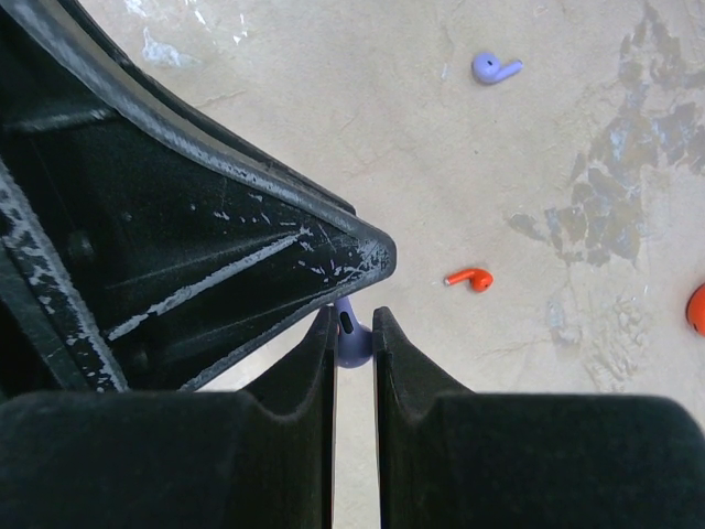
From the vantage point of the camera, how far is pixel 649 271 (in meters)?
0.336

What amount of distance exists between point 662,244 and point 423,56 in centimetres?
23.7

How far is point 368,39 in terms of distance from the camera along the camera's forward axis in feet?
0.818

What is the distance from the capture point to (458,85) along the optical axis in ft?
0.878

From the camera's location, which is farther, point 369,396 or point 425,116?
point 369,396

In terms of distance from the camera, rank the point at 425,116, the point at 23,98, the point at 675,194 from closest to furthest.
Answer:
the point at 23,98
the point at 425,116
the point at 675,194

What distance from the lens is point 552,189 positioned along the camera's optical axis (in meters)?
0.300

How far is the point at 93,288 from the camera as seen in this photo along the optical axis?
86 mm

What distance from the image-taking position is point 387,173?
10.67 inches

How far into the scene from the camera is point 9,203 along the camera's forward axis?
62mm

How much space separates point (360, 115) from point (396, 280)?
107mm

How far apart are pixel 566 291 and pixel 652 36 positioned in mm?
182

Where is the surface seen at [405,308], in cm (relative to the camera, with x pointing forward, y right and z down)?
(29.7, 3.1, 2.6)

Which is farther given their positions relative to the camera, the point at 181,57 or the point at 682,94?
the point at 682,94

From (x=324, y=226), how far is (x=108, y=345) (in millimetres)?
55

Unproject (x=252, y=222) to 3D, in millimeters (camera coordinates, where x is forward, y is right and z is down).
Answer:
(101, -25, -11)

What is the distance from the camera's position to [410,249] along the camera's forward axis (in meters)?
0.287

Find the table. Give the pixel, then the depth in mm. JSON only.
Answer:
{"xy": [419, 165], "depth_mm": 274}

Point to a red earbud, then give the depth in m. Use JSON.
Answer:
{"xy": [481, 280], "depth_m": 0.292}

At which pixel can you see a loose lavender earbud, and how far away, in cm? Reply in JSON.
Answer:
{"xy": [495, 67], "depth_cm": 25.8}
